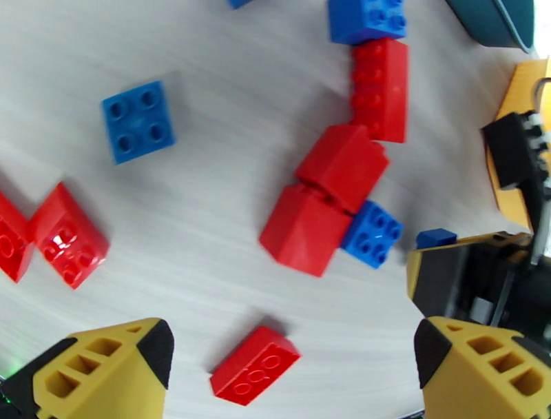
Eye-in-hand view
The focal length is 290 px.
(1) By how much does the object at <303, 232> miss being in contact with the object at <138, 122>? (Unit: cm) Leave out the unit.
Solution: 6.7
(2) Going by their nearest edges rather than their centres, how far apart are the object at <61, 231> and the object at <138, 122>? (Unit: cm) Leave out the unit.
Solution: 3.4
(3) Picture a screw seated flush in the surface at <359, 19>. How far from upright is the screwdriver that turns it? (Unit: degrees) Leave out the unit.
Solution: 89
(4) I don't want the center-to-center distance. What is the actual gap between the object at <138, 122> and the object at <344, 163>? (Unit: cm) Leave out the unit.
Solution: 7.1
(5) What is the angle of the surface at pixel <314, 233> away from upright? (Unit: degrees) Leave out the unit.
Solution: 88
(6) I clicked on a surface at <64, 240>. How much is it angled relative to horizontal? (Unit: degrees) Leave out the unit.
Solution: 8
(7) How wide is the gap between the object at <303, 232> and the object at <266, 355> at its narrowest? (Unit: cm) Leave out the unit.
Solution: 5.1
